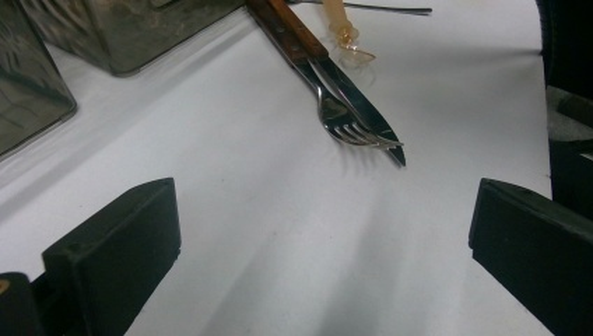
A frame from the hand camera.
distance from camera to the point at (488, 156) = 19.1 centimeters
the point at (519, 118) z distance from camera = 21.8 centimeters
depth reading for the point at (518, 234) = 7.5 centimeters
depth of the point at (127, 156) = 16.0 centimeters
